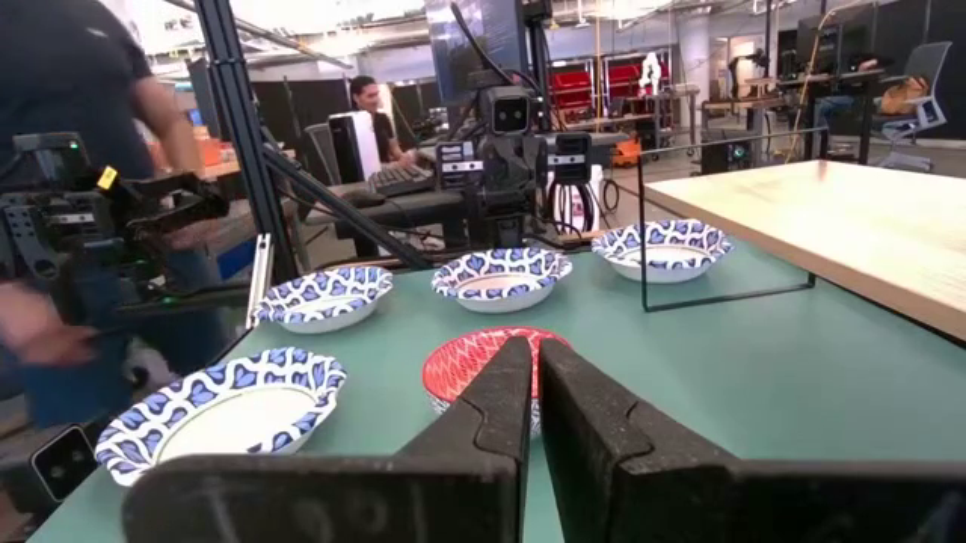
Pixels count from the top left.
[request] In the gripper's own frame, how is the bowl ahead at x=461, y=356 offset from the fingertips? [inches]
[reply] 1.5 inches left, 7.3 inches down, 12.6 inches forward.
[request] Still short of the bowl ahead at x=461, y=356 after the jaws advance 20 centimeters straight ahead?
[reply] Yes.
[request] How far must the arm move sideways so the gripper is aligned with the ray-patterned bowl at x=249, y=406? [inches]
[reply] 9.4 inches left.
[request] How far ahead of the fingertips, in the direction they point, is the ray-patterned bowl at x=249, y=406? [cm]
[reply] About 29.3 centimeters.
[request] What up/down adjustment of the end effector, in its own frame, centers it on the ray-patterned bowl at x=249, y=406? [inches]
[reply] 8.8 inches down.
